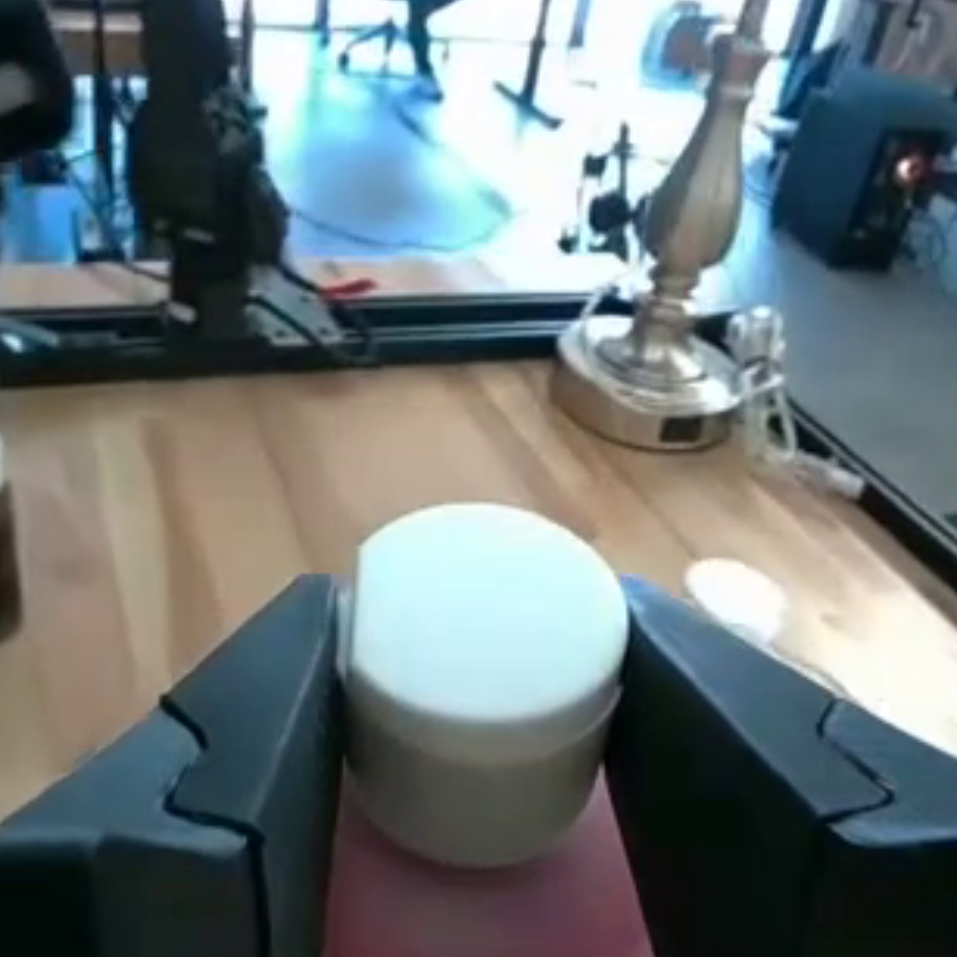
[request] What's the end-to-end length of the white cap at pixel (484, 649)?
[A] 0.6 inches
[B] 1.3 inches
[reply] B
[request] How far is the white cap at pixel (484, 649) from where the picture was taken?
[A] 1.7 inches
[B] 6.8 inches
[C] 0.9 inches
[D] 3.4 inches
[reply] D
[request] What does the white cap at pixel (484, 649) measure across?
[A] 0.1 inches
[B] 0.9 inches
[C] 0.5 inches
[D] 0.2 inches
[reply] B
